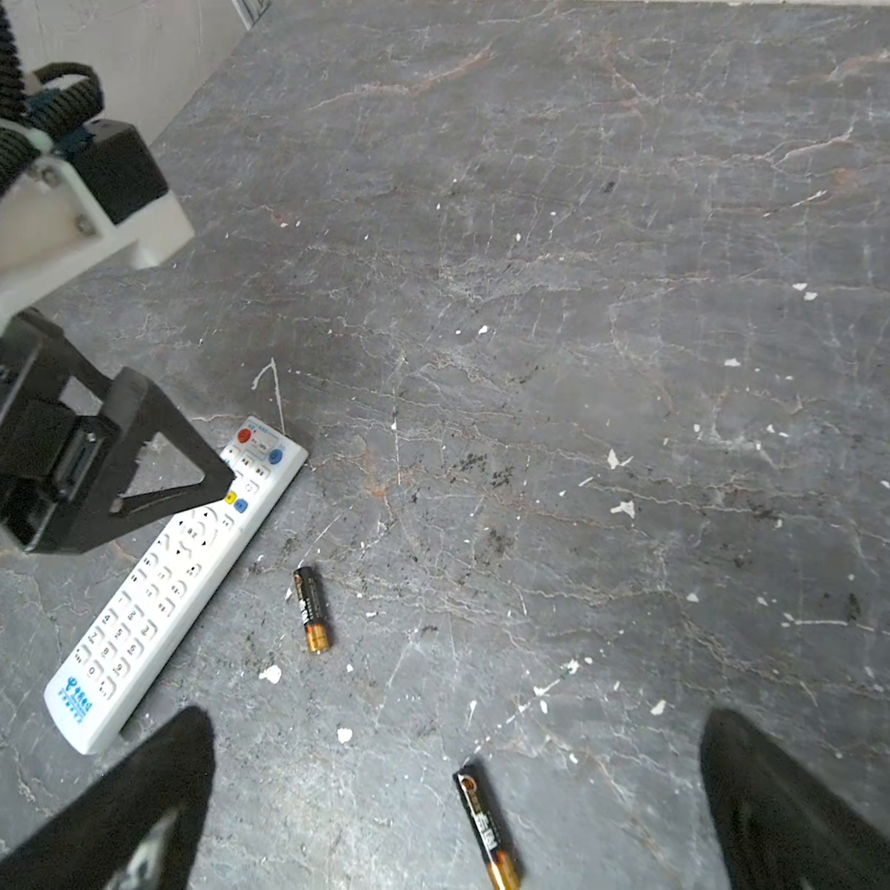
- Moving forward 21 centimetres along where it's aimed, does the hand stay short of the remote control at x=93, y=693?
- No.
- How far do I shift left or right to line up with the remote control? Round it.
- Left 20 centimetres.
